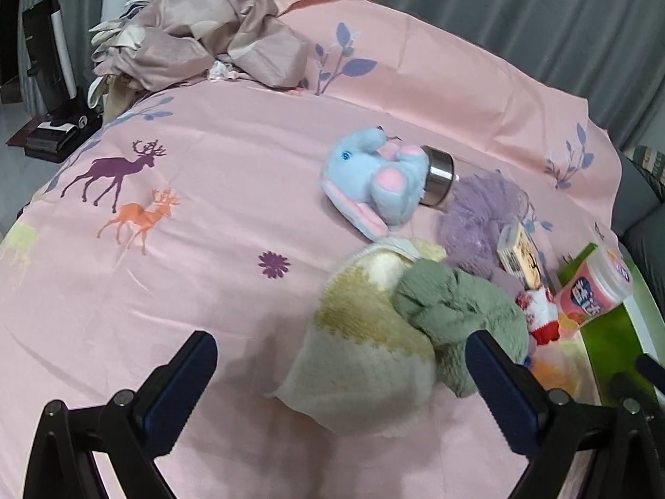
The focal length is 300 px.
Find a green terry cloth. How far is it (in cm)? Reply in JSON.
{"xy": [442, 302], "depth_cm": 17.8}
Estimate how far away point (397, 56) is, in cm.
46.8
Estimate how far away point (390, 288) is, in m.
0.20
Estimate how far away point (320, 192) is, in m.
0.29
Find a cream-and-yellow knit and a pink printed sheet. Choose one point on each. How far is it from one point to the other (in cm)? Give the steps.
Cream-and-yellow knit: at (361, 372), depth ≈ 14.9 cm
Pink printed sheet: at (204, 221), depth ≈ 22.8 cm
Offset in the image plane ≈ 15.4 cm
Depth offset = 22.8 - 14.9 = 7.9 cm
Total distance = √(offset in the image plane² + depth offset²) = √(15.4² + 7.9²) = 17.3 cm
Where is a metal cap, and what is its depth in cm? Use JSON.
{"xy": [440, 179], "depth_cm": 29.9}
